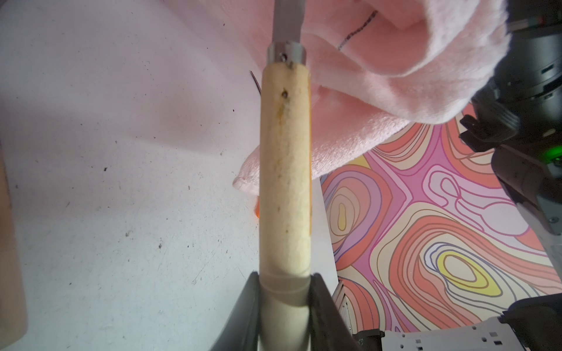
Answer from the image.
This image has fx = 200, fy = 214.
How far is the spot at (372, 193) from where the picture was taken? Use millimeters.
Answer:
695 mm
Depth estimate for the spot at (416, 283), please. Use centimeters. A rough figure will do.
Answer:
62 cm
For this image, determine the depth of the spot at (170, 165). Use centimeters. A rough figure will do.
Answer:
22 cm
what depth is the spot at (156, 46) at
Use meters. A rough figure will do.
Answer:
0.23 m
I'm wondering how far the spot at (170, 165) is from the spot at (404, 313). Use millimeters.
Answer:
790 mm
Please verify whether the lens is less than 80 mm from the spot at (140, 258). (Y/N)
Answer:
N
